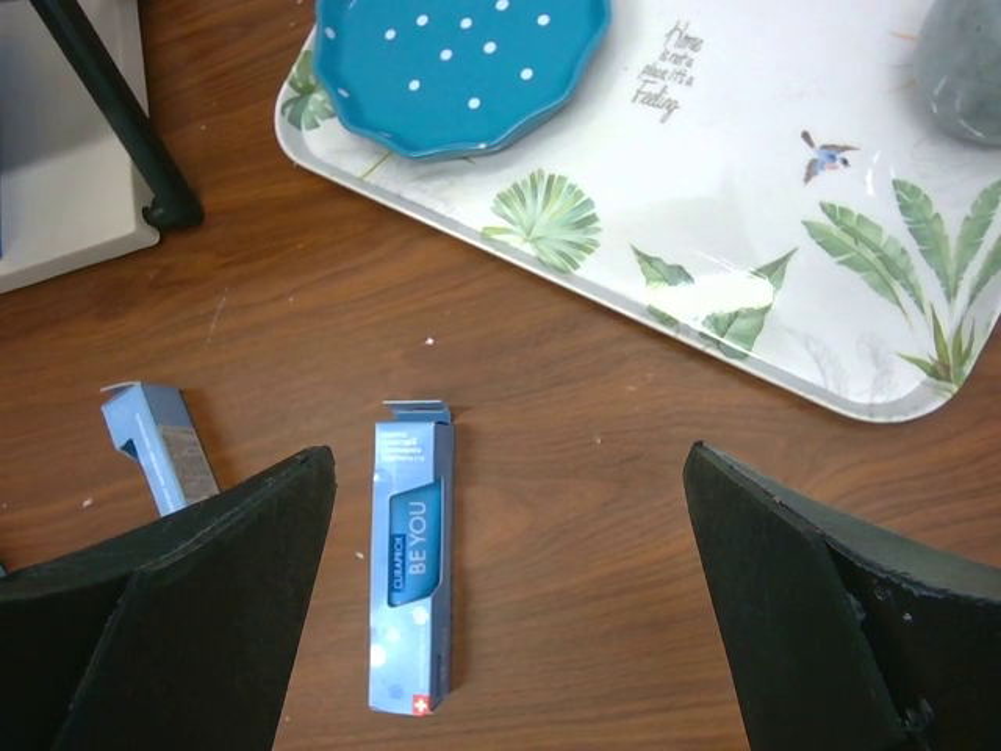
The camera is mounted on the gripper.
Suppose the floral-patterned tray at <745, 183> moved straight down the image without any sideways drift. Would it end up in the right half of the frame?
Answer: yes
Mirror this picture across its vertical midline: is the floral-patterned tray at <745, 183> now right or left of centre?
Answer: left
